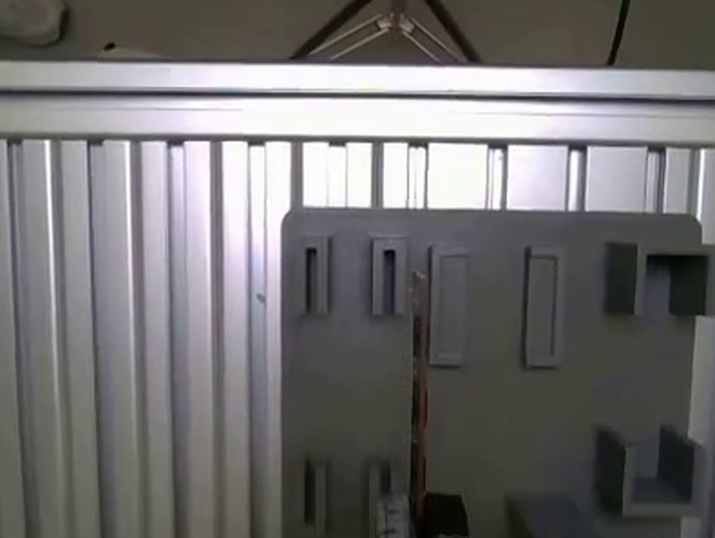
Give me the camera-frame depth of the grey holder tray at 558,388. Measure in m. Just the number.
0.354
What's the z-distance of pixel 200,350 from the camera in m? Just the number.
0.361
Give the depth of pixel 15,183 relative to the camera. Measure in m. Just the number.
0.361
